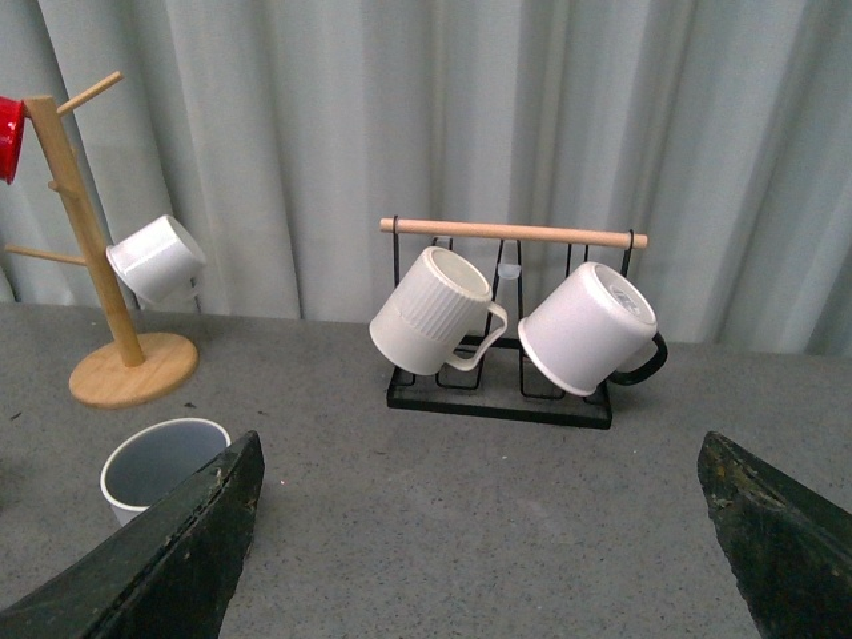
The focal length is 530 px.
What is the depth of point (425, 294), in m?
0.462
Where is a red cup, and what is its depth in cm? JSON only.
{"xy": [9, 109], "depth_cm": 41.7}
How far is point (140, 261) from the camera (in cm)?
51.4
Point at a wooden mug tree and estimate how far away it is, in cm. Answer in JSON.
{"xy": [137, 369], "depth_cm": 58.8}
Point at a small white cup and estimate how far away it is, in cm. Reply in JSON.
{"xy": [439, 302], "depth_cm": 45.8}
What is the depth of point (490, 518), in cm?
42.8
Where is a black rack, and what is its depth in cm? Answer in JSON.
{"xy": [507, 392], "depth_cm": 56.6}
